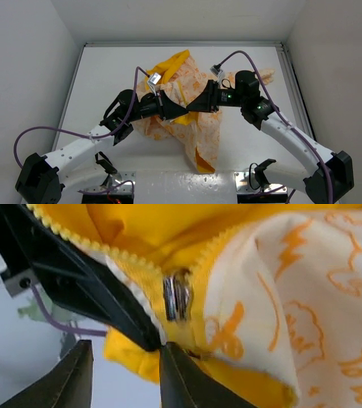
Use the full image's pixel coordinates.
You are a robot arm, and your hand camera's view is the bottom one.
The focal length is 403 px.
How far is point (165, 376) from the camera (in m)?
0.116
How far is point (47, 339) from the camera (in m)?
1.130
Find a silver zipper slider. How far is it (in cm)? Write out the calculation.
Position in the image: (177, 295)
Endpoints: (174, 274), (181, 321)
Apparent size = √((181 - 174)² + (321 - 274)²) = 48 px
Actual size ≈ 1.7 cm
Distance = focal length × actual size / apparent size = 403 × 1.7 / 48 = 14.3 cm
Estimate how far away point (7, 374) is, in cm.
119.8
